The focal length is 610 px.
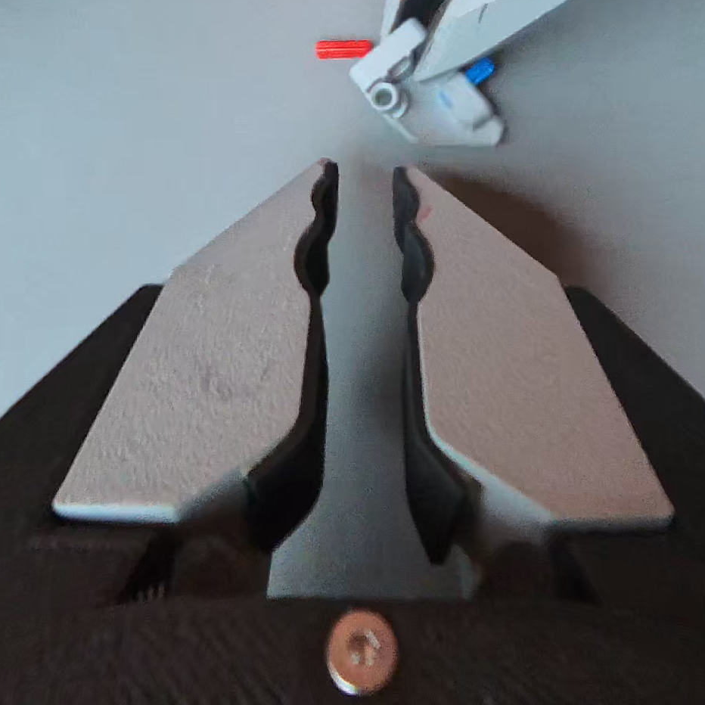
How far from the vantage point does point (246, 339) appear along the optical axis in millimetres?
87

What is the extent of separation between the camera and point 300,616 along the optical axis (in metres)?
0.058

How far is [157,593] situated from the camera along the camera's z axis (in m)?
0.069

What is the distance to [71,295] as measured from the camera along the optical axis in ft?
0.527

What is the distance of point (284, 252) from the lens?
0.330ft

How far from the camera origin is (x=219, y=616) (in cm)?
5.8

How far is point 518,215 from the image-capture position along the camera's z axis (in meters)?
0.161

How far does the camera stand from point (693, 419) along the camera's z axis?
0.250ft
